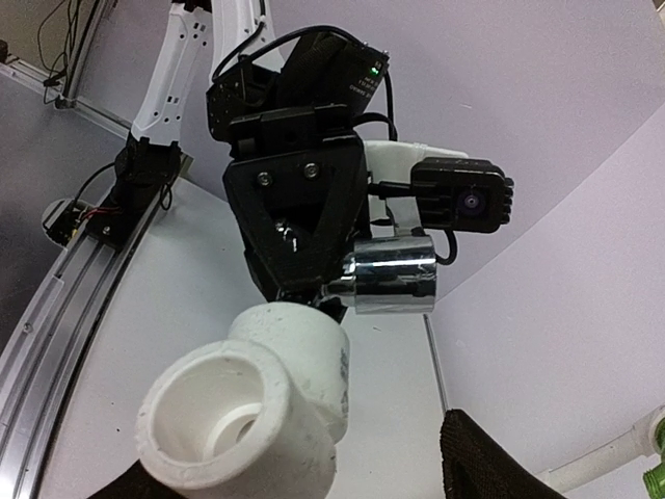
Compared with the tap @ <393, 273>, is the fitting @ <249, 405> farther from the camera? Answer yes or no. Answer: No
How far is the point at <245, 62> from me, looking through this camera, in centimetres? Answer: 26.5 centimetres
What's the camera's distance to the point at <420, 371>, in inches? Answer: 30.4 inches
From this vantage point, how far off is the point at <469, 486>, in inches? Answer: 2.9 inches
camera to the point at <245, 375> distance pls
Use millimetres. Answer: 67 millimetres
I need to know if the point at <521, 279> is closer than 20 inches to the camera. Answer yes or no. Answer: No
